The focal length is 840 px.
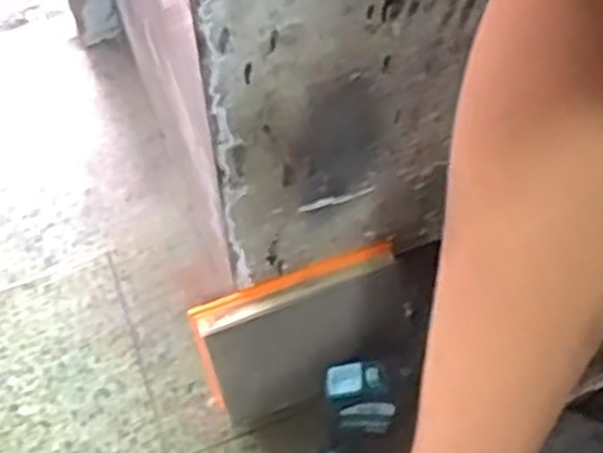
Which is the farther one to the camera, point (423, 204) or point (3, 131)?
point (3, 131)

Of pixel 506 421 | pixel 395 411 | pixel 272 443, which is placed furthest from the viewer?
pixel 272 443

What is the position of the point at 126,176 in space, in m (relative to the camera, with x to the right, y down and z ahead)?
(-0.294, -0.084, 1.395)

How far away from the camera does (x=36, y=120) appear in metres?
1.47

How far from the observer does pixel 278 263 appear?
3.692ft

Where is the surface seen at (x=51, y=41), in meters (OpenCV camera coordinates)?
(-0.466, -0.344, 1.547)

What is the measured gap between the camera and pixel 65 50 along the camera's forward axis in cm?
154.3

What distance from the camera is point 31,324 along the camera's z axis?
4.207 ft

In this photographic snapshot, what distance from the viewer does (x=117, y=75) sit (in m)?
1.48

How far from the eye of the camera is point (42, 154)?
1.43m

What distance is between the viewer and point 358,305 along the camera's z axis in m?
1.17

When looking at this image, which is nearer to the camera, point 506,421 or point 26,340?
point 506,421

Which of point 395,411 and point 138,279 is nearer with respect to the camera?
point 395,411

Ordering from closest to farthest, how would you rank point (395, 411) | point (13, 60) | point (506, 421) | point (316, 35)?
1. point (506, 421)
2. point (316, 35)
3. point (395, 411)
4. point (13, 60)

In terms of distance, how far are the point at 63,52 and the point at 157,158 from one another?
0.32m

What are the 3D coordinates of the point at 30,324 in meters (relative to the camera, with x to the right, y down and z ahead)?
(-0.419, 0.152, 1.283)

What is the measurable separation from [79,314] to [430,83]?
68.6 cm

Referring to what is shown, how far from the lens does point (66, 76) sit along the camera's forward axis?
1527 millimetres

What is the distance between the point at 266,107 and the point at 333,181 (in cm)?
19.1

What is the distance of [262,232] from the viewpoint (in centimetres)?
101.7

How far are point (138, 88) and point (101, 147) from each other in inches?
5.29

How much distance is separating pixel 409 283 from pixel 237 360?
26.8 cm

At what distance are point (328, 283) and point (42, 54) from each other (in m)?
0.76
